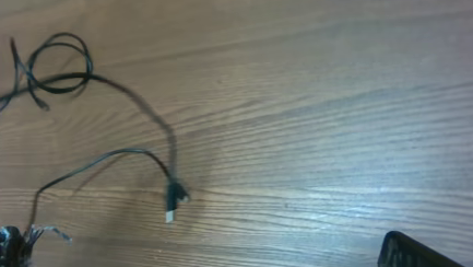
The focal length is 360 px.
[request] Robot, is the small plug at 176,195 under 20 cm from your finger tips?
[reply] No
